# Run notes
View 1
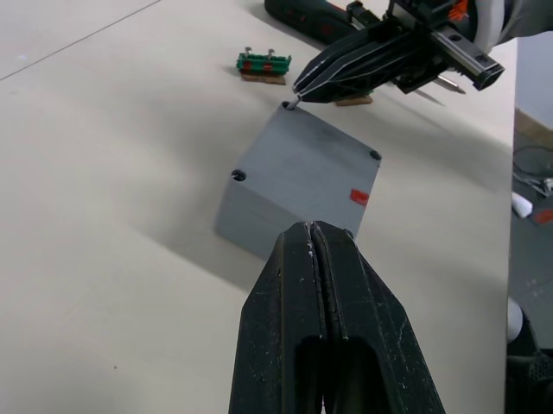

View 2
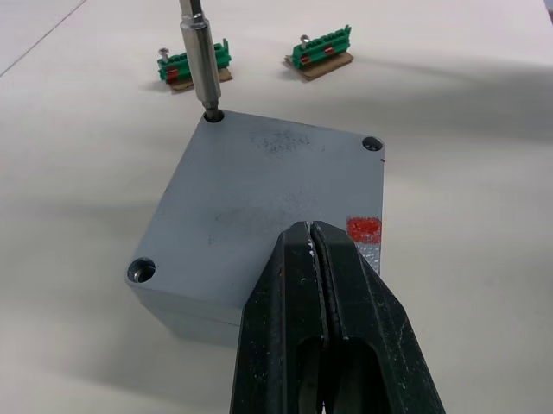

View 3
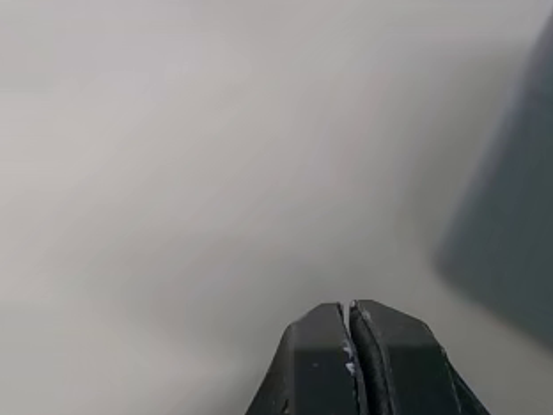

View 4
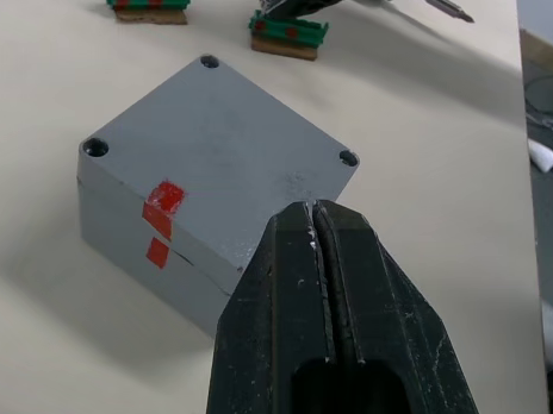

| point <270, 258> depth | 7.5 cm. |
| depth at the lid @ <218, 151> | 16.1 cm. |
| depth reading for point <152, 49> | 24.9 cm. |
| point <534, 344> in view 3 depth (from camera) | 10.2 cm. |
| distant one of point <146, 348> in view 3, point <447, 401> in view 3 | Point <146, 348> in view 3. |
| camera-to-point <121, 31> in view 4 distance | 24.9 cm. |
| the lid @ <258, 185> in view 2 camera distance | 11.5 cm. |
